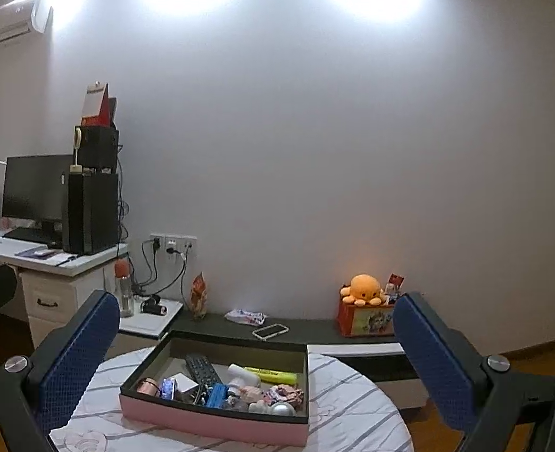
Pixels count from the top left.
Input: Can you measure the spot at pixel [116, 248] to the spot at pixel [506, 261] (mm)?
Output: 2146 millimeters
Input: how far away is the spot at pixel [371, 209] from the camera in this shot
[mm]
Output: 1562 millimeters
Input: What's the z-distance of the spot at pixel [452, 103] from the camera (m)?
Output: 1.503 meters
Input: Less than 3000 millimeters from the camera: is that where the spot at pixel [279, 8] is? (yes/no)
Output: yes
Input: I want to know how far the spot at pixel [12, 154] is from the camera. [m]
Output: 1.519 meters
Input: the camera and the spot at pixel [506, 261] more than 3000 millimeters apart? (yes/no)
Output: no
